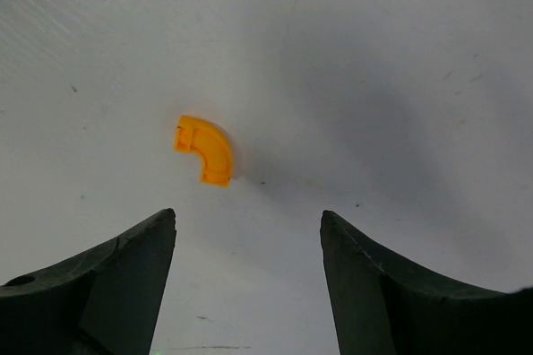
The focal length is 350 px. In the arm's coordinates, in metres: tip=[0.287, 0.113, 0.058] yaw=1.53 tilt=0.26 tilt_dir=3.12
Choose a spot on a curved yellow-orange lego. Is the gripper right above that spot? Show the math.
Curved yellow-orange lego: pixel (205, 148)
Where the gripper would land: (250, 156)
Offset right in the image ≈ -0.022 m
Offset up in the image ≈ 0.008 m
Image right, in the arm's axes = (cos(yaw), sin(yaw)) = (cos(1.53), sin(1.53)) = (0.041, 0.999)
Image up, in the arm's axes = (-sin(yaw), cos(yaw)) = (-0.999, 0.041)
Move = offset right · image right + offset up · image up = -0.022 · (0.041, 0.999) + 0.008 · (-0.999, 0.041) = (-0.009, -0.022) m
Target = tip + move = (0.287, 0.113) + (-0.009, -0.022) = (0.278, 0.091) m
Distance to move = √((-0.009)² + (-0.022)²) = 0.024 m
Lined up (within 0.02 m)? 0.024 ≥ 0.02, so no
